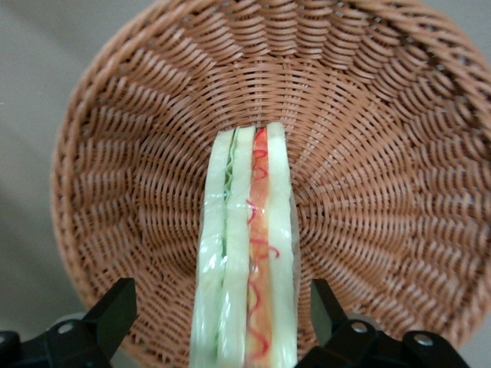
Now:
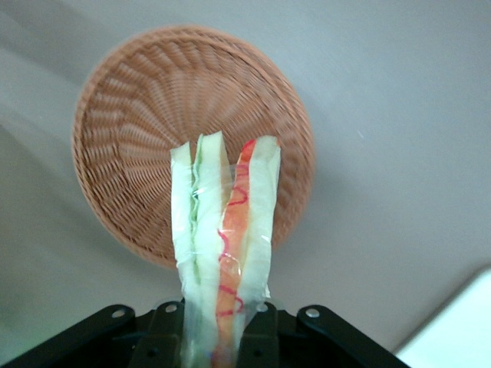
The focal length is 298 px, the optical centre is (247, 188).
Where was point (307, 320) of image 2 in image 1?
on the gripper
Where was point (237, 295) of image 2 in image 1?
moved
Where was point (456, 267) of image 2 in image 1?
out of view
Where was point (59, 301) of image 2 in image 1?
out of view
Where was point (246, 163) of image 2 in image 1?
moved
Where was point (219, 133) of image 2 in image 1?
moved
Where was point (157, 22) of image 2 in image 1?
out of view
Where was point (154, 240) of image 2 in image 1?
[176, 338]
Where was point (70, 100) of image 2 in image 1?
[59, 83]
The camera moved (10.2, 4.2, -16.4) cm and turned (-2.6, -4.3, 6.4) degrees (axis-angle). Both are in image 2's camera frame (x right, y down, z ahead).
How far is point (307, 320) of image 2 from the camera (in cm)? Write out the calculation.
In image 1: it moves with the camera, so can't triangulate
Depth by eye ≈ 10.7 cm
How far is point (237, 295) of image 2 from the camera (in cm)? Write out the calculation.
In image 1: it moved, so can't triangulate
Depth by eye ≈ 12.3 cm
